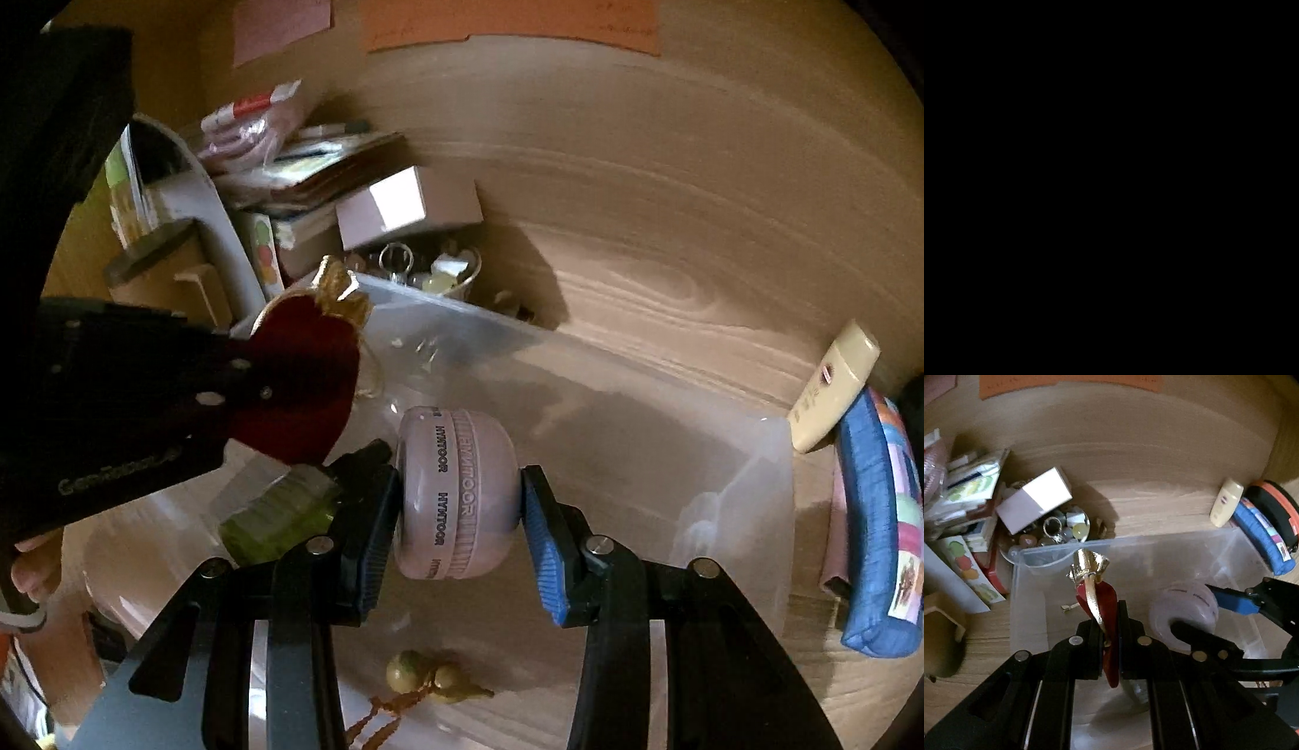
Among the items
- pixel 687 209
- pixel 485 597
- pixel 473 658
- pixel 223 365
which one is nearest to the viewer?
pixel 223 365

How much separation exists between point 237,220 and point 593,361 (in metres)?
0.26

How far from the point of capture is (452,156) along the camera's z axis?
0.23 meters

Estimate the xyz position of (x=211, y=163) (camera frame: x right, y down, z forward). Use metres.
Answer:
(-0.185, -0.160, 0.190)

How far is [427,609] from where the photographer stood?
13.5 centimetres

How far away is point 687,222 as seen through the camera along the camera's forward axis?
0.18 metres

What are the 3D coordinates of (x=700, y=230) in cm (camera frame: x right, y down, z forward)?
(14.9, -9.2, 18.0)

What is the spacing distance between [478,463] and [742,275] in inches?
8.46

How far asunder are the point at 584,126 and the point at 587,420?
0.18 metres

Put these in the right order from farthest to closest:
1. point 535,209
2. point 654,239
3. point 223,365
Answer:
point 535,209
point 654,239
point 223,365

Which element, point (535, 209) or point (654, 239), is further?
point (535, 209)

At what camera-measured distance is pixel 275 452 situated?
0.12 meters

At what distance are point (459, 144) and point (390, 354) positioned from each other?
0.16 metres

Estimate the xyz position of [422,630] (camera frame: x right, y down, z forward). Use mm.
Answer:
(-17, 109, 128)

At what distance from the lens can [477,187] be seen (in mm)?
237

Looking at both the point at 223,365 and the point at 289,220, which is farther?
the point at 289,220

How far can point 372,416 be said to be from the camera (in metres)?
0.21

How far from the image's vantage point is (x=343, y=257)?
244mm

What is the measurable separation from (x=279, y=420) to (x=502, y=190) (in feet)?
0.67

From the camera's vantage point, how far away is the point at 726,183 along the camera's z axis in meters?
0.15

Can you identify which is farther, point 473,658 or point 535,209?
point 535,209

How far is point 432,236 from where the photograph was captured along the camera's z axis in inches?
9.13

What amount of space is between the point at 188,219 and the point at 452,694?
341mm
